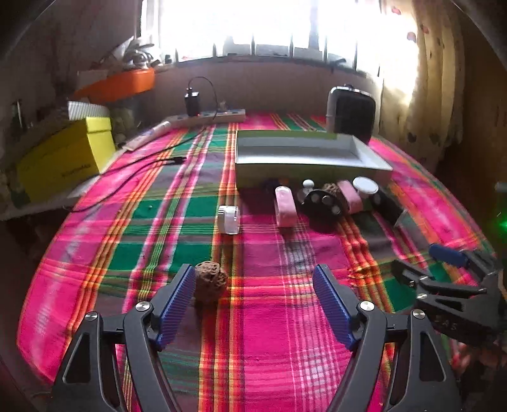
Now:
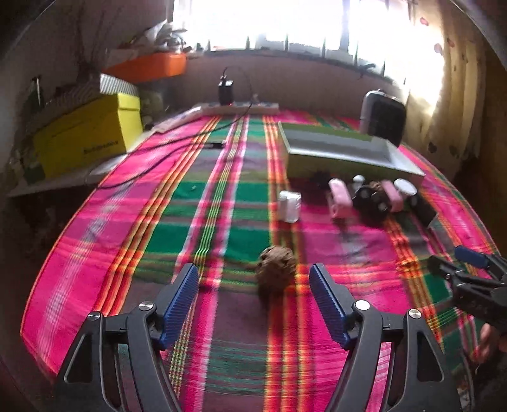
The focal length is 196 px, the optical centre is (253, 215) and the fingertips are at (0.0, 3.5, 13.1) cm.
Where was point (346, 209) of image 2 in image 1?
[290, 217]
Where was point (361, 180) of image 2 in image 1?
[311, 184]
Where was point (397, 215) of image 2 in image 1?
[356, 216]
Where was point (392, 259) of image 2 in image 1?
[343, 266]
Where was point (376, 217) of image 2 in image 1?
[330, 221]
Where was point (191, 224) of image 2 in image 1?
[145, 242]
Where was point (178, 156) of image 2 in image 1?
[142, 174]
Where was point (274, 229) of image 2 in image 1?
[216, 243]
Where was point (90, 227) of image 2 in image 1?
[67, 248]
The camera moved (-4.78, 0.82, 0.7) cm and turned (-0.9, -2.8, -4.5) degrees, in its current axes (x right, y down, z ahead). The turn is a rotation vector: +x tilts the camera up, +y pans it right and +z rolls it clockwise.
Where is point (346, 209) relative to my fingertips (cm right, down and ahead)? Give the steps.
Same point in image 1: (290, 217)
Lens distortion: too large to triangulate
Depth by eye: about 18.1 cm
Right of the camera: about 9.3 cm
Down from the camera: about -0.6 cm
Offset = (right, down, depth) - fingertips = (9.3, -0.6, 18.1) - (0.0, 3.5, 13.1) = (9.3, -4.1, 5.0) cm
If I closed now, would that point be between the fingertips? no
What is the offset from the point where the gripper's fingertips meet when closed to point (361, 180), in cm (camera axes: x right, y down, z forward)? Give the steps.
Same point in image 1: (311, 184)
Lens distortion: too large to triangulate
Depth by eye: about 20.0 cm
Right of the camera: about 12.5 cm
Down from the camera: about -4.0 cm
Offset = (right, down, depth) - fingertips = (12.5, -4.0, 20.0) - (0.0, 3.5, 13.1) = (12.5, -7.5, 6.9) cm
If I closed now, would that point be between the fingertips? no
